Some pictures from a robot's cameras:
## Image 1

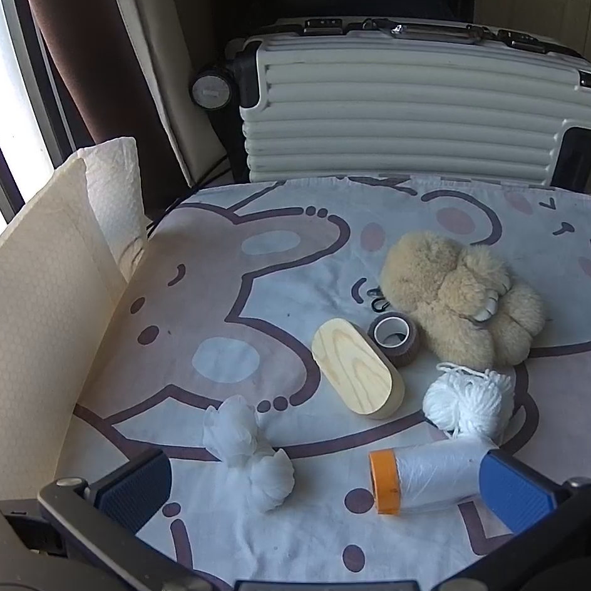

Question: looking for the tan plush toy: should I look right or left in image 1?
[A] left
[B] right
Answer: [B] right

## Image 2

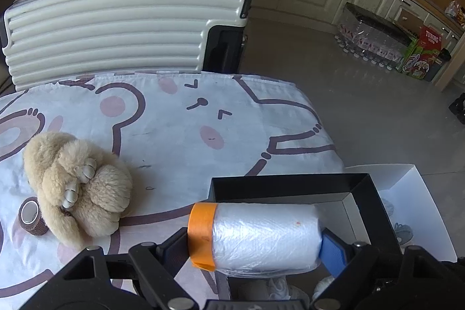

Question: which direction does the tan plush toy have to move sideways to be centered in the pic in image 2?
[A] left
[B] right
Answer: [B] right

